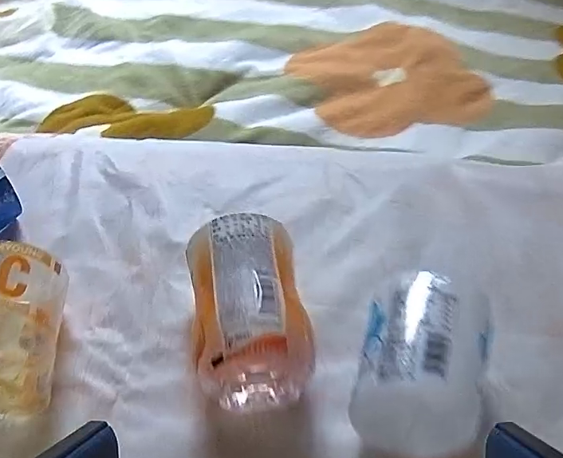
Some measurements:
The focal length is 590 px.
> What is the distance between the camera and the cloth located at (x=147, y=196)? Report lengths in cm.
39.0 cm
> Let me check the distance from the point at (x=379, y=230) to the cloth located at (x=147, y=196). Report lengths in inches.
6.1 in
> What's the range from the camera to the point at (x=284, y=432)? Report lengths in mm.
281 mm
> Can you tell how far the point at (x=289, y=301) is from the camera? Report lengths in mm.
275 mm
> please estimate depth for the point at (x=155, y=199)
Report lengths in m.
0.389 m
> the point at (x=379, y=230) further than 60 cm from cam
no
